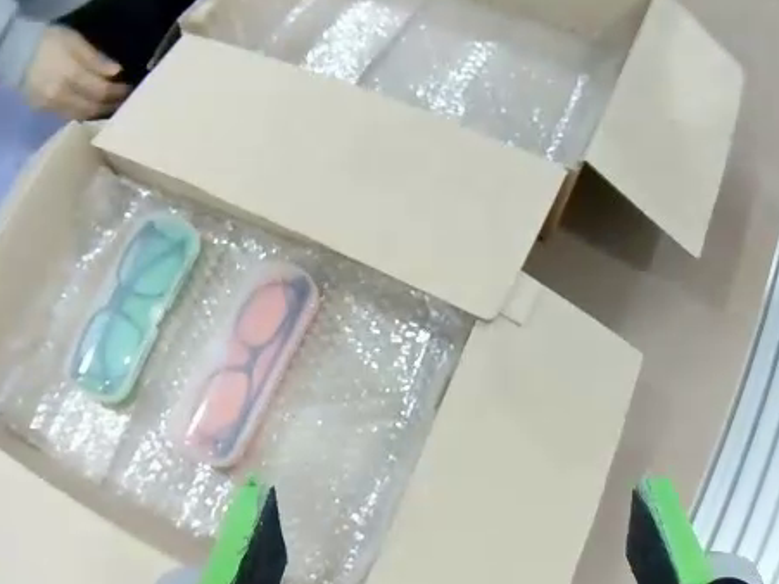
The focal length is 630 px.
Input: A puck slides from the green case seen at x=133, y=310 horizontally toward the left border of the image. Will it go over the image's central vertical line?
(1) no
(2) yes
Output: 1
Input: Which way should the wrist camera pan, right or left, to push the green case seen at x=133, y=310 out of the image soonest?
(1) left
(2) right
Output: 2
